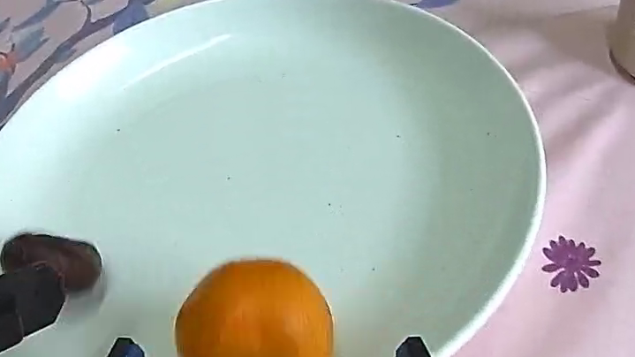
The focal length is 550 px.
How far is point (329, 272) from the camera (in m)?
0.209
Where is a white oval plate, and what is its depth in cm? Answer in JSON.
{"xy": [339, 133], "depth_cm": 25.7}
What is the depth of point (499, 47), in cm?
28.8
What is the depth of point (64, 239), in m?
0.207
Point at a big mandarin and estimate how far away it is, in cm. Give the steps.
Location: (256, 325)
Opposite edges: (176, 335), (332, 335)
Size in pixels = 332 − 176 = 156 px
Actual size ≈ 4.6 cm
Distance from the camera = focal length × actual size ÷ size in pixels = 550 × 4.6 ÷ 156 = 16.2 cm
